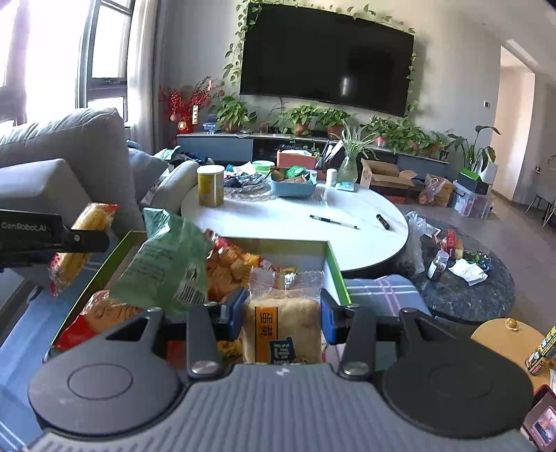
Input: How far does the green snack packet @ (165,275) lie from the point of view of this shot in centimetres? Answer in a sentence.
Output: The photo places the green snack packet @ (165,275) at a depth of 17.4 cm.
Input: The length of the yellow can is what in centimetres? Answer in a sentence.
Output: The real-world length of the yellow can comes to approximately 11.7 cm.
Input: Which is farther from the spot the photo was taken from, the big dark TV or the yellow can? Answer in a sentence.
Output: Of the big dark TV and the yellow can, the more distant from the viewpoint is the big dark TV.
